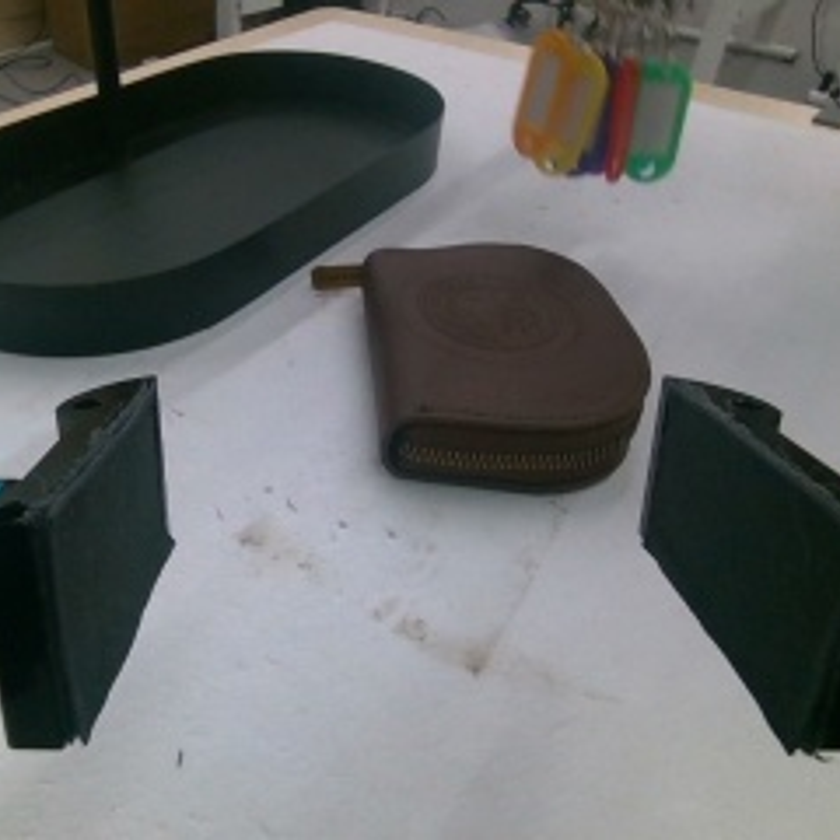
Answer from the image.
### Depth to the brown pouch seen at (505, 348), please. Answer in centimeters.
24.0 centimeters

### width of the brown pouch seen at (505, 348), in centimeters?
8.6 centimeters

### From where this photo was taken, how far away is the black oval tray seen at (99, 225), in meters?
0.344 meters

